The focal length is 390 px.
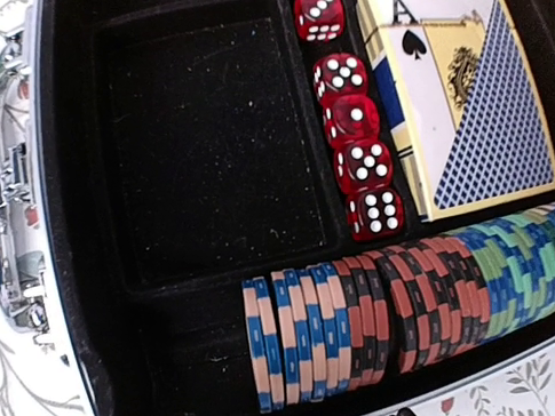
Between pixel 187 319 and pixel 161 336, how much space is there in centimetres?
1.1

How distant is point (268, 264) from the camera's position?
4.63 inches

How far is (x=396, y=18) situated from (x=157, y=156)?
9.8 cm

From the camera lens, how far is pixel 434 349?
97mm

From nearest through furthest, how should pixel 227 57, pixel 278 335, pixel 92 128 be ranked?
pixel 278 335
pixel 92 128
pixel 227 57

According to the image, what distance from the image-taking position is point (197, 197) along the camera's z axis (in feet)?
0.432

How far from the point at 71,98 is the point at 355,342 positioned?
11.0 cm

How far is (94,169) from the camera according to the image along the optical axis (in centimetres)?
11.4

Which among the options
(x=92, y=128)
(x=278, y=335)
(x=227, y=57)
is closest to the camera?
(x=278, y=335)

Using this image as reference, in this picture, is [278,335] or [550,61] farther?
[550,61]

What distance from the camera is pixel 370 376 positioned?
0.096 metres

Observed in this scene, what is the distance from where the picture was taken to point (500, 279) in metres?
0.099

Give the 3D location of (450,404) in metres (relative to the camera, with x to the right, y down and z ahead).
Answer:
(0.071, 0.080, 0.136)

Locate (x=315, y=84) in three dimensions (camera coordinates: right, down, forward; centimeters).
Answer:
(1.3, -4.5, 13.7)

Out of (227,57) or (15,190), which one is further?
(227,57)

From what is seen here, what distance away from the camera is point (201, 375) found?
0.403 ft

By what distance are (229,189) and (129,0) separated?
8.9 centimetres

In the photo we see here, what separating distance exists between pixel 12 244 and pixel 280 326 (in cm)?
10.8

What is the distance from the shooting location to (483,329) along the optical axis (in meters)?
0.099

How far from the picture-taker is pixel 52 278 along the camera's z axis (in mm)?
94

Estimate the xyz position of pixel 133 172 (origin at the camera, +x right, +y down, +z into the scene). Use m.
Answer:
(-0.051, -0.013, 0.131)

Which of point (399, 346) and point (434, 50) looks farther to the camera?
point (434, 50)
